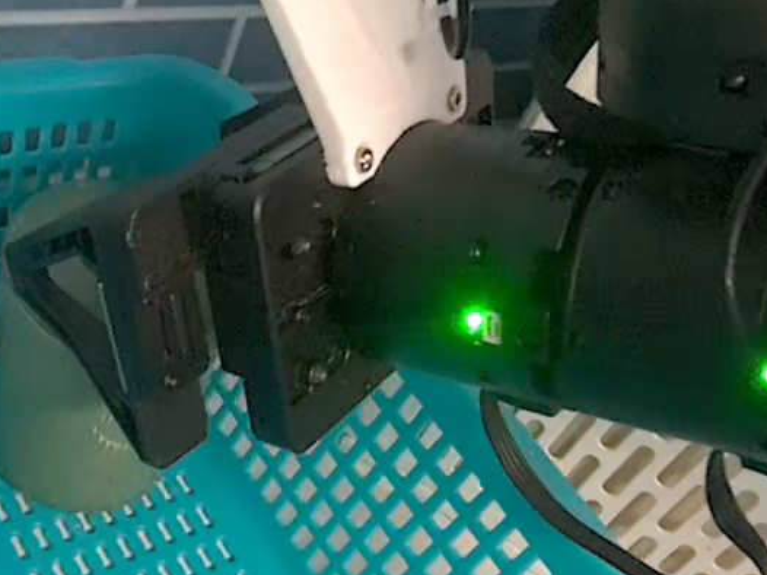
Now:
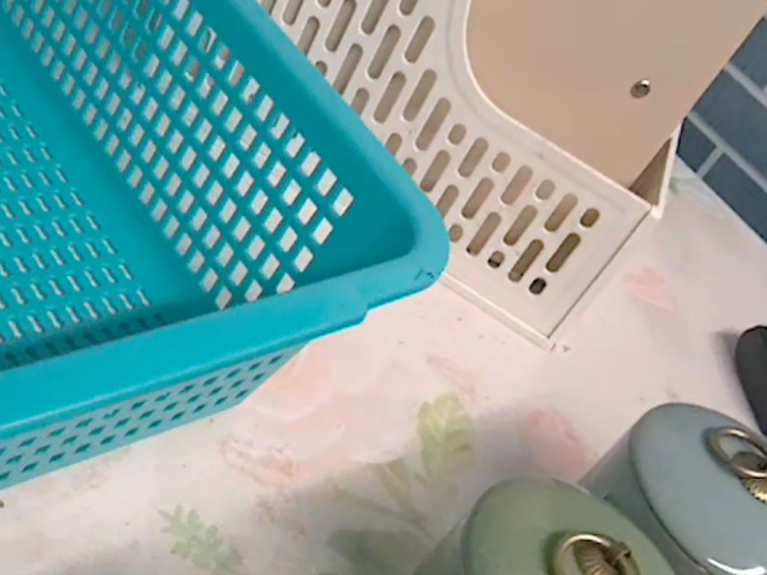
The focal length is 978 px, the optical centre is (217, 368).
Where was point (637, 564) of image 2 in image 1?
out of view
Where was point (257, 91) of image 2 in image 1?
out of view
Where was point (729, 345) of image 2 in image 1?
out of view
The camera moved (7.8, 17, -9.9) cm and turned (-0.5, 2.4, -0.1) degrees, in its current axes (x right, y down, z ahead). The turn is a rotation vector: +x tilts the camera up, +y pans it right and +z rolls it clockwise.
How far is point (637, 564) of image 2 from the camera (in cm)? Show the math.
Same point in image 1: out of view, so can't triangulate
Depth by eye ≈ 29.9 cm
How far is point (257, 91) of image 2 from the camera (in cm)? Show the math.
Same point in image 1: out of view, so can't triangulate
Depth by eye ≈ 39.5 cm
